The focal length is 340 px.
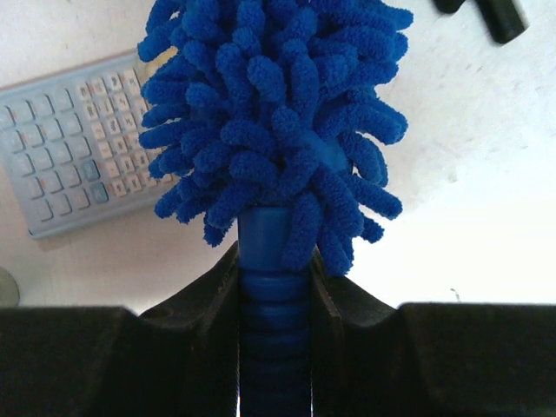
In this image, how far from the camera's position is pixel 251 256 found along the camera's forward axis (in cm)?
10.7

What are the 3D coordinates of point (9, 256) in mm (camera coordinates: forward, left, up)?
(202, 161, -29)

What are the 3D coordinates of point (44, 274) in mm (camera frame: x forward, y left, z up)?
(205, 142, -40)

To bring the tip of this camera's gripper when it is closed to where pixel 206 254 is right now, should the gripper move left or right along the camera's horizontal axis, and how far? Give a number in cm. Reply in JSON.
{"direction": "left", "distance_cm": 4.3}

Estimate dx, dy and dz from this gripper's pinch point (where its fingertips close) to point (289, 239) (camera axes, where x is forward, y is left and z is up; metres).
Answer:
(-0.048, -0.005, 0.009)

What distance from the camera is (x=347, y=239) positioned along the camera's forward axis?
10.6cm

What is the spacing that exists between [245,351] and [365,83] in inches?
3.52

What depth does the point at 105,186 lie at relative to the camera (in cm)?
18.7

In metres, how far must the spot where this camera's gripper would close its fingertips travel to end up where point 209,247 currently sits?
0.075

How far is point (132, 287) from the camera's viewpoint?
211 millimetres

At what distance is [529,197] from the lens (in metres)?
0.226

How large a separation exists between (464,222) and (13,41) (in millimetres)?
291

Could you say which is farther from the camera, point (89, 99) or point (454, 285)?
point (454, 285)

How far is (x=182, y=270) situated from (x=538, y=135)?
24.6 cm

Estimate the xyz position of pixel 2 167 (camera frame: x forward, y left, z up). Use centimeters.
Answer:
(19.5, 15.9, 2.4)

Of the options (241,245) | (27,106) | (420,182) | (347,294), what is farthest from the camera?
(420,182)

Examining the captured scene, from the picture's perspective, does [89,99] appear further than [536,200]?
No

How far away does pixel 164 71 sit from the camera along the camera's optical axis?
0.108 metres

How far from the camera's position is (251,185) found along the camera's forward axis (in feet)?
0.323

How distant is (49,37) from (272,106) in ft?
0.563

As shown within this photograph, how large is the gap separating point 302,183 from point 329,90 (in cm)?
2.8

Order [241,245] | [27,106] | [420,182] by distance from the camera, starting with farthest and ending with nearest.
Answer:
[420,182] → [27,106] → [241,245]

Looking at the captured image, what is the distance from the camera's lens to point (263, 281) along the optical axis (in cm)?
10.4

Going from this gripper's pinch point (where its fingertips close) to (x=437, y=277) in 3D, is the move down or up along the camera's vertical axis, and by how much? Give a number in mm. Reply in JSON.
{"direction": "down", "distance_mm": 29}

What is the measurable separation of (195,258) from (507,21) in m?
0.239

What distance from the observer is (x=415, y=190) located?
21.8 cm

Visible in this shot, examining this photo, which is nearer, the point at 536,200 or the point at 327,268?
the point at 327,268
